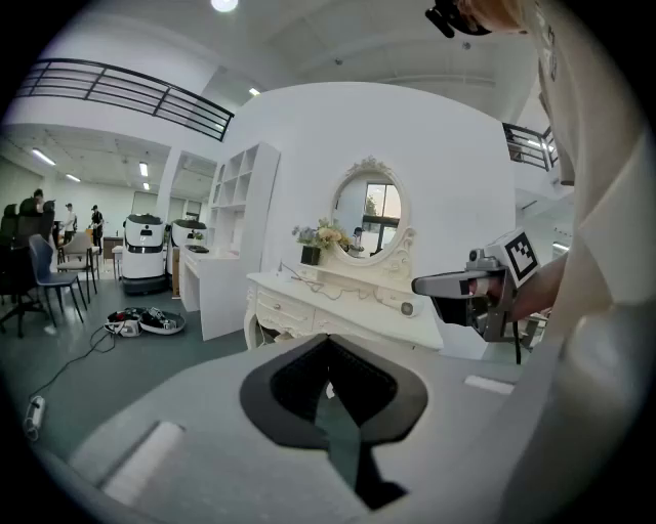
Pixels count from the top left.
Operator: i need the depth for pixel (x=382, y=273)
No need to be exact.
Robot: 0.9 m
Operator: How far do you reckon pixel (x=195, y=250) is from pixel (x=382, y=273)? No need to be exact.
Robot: 1.7 m
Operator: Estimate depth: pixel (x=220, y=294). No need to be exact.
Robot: 1.3 m
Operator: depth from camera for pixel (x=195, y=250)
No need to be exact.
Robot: 1.3 m
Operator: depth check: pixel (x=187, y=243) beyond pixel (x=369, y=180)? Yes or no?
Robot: yes
